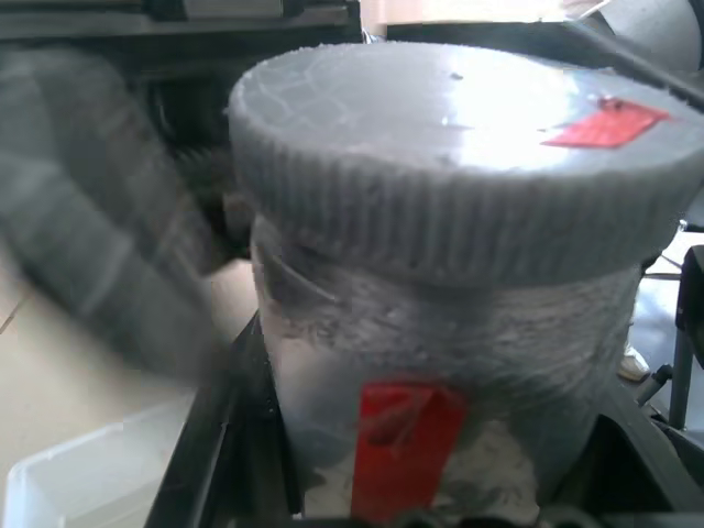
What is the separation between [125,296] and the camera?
7.1 centimetres

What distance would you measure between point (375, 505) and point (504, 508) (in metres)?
0.02

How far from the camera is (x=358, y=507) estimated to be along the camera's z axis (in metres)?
0.06

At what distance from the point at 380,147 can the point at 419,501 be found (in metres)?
0.05

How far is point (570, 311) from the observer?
55mm

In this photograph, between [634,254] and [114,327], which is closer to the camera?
[634,254]

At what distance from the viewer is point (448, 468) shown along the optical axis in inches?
2.30

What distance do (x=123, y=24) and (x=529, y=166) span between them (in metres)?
0.07

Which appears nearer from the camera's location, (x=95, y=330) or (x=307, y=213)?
(x=307, y=213)

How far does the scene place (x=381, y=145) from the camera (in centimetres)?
4.7

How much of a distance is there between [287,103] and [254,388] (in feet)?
0.13

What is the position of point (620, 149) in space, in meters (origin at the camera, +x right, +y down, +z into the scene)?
(0.030, -0.013, 0.048)

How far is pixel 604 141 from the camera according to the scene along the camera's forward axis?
0.162 feet

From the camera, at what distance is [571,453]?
0.204ft

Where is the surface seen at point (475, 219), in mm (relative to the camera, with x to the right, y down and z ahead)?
(13, -5, 46)

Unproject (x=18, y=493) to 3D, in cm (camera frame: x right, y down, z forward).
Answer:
(-16.7, 11.4, 21.4)

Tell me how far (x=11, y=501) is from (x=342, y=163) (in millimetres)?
267

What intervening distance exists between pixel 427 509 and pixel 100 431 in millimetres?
250

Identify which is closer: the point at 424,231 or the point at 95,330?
the point at 424,231

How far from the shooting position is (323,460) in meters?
0.06

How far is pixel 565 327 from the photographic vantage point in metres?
0.06
